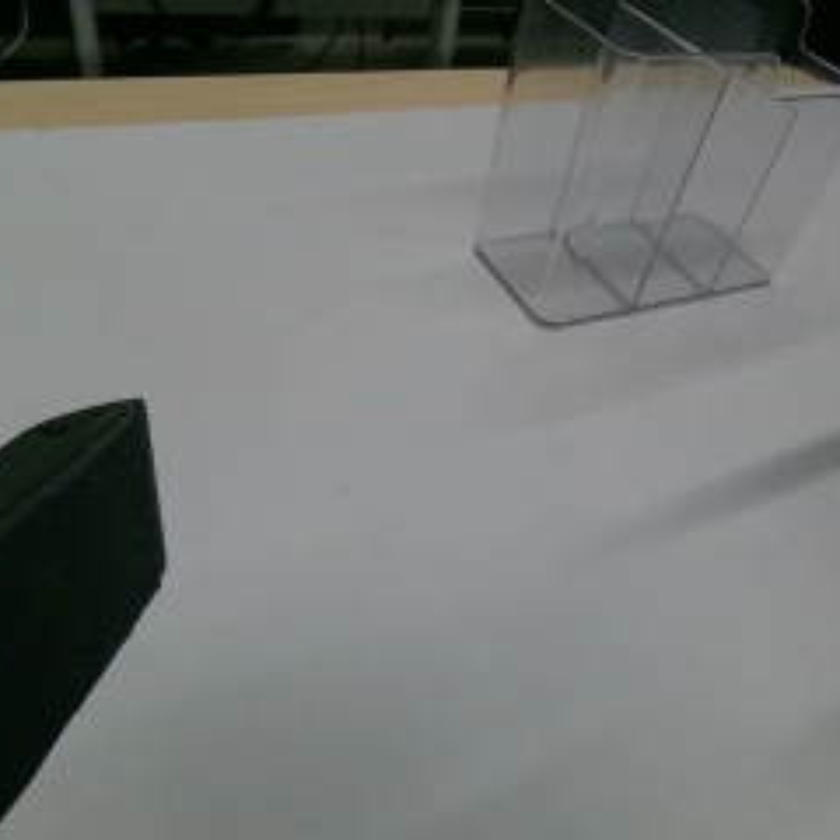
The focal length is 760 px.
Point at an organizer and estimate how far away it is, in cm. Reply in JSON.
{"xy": [680, 117], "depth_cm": 24.0}
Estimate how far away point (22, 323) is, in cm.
23.9
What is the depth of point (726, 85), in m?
0.239
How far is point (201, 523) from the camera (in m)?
0.200
